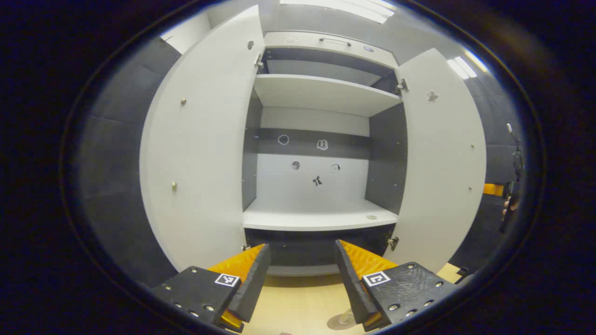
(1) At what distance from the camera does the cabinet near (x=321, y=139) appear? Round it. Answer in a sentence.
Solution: The cabinet near (x=321, y=139) appears at a camera distance of 64 cm.
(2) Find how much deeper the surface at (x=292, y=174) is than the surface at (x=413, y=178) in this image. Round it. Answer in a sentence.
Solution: Along the optical axis, the surface at (x=292, y=174) is offset behind the surface at (x=413, y=178) by 29 cm.
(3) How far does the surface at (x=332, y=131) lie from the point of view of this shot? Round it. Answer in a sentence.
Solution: The surface at (x=332, y=131) appears at a camera distance of 64 cm.
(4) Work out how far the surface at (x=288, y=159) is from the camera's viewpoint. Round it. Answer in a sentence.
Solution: Seen from the camera, the surface at (x=288, y=159) lies at a depth of 65 cm.
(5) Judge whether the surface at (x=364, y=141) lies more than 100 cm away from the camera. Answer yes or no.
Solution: no
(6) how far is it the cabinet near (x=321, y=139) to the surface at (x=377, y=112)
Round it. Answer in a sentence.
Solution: The Euclidean distance from the cabinet near (x=321, y=139) to the surface at (x=377, y=112) measures 31 cm.
